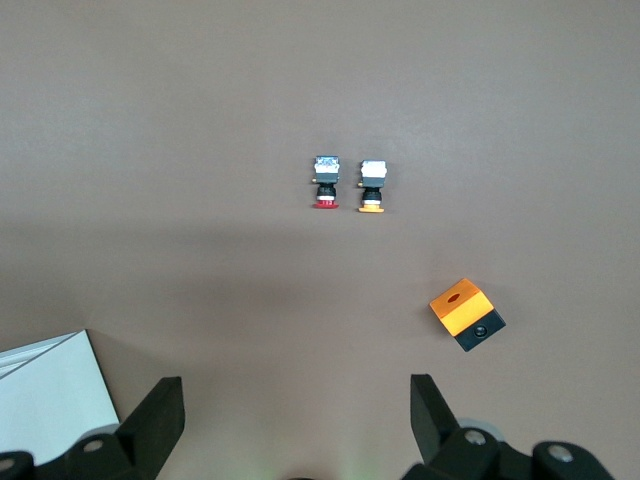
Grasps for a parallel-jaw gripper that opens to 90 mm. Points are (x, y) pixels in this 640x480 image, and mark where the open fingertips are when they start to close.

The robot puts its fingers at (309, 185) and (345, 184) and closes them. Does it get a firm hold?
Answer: Yes

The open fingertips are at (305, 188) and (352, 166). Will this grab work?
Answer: Yes

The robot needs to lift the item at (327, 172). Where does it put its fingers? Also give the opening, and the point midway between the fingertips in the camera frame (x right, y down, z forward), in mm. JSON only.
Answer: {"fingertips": [[310, 182], [345, 181]], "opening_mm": 54, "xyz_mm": [8, -91, 595]}

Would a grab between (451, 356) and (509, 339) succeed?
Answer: No

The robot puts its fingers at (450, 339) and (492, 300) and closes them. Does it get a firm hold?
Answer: Yes

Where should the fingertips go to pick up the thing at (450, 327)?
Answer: [[442, 332], [492, 297]]

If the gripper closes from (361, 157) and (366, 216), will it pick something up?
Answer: Yes

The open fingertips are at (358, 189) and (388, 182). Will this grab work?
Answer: Yes

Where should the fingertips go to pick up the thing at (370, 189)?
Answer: [[354, 186], [389, 187]]

